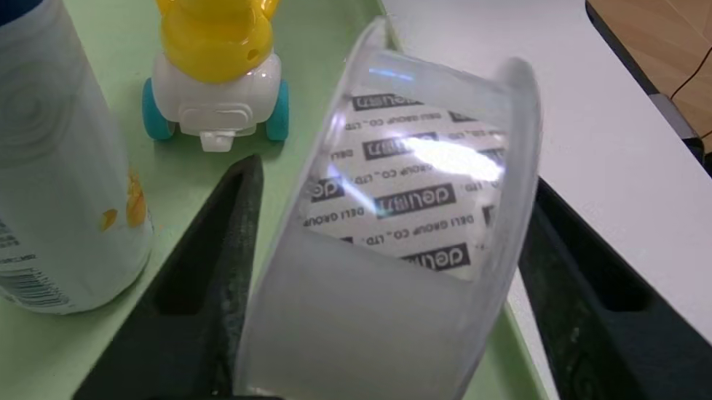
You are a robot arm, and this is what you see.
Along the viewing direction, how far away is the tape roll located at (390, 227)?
The camera is separated from the tape roll located at (390, 227) by 8.1 centimeters.
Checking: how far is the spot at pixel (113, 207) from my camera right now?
The camera sees the spot at pixel (113, 207) at a depth of 12.6 centimeters.
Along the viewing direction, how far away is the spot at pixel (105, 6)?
In this image, the depth of the spot at pixel (105, 6) is roughly 23.8 centimeters.
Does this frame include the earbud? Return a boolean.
False
